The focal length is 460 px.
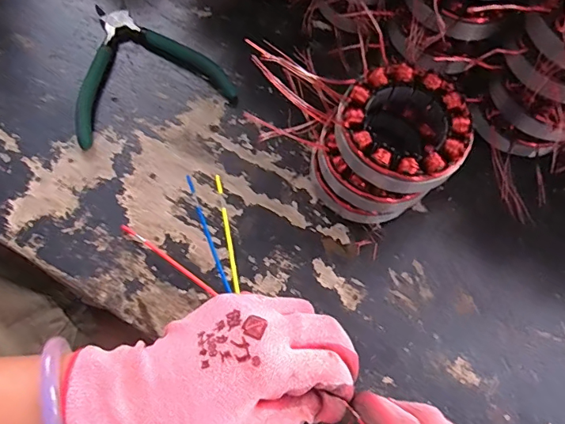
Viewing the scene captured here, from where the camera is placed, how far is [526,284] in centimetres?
36.4

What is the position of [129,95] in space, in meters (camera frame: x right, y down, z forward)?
(-0.132, -0.101, 0.401)

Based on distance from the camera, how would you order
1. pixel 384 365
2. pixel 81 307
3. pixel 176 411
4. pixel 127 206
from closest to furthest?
pixel 176 411, pixel 384 365, pixel 127 206, pixel 81 307

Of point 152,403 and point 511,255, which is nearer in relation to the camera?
point 152,403

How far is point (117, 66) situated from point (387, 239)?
28.0 cm

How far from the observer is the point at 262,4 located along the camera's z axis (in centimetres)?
44.5

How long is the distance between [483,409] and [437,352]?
48mm

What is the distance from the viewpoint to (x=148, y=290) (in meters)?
0.341

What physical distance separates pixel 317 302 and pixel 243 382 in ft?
0.383

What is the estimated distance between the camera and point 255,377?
0.242 metres

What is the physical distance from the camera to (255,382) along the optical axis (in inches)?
9.56

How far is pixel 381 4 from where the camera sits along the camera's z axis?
1.251 feet

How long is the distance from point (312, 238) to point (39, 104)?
257 millimetres

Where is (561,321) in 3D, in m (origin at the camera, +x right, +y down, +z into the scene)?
(0.213, 0.084, 0.354)

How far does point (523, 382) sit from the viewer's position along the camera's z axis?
33.5cm

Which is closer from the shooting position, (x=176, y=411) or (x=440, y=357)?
(x=176, y=411)

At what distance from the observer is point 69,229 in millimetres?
354

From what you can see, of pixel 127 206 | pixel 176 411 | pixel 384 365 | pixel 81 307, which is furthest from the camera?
pixel 81 307

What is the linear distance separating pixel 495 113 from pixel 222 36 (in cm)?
25.1

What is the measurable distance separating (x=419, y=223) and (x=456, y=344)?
0.315 feet

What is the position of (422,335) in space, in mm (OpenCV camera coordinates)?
(104, 91, 344)

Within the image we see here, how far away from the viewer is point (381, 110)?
346 mm

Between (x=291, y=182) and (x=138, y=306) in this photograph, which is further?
(x=291, y=182)
